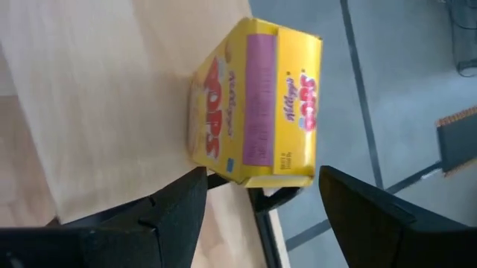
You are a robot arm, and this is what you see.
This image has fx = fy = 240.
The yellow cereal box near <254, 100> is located 1.3 inches from the end effector's fingertips.
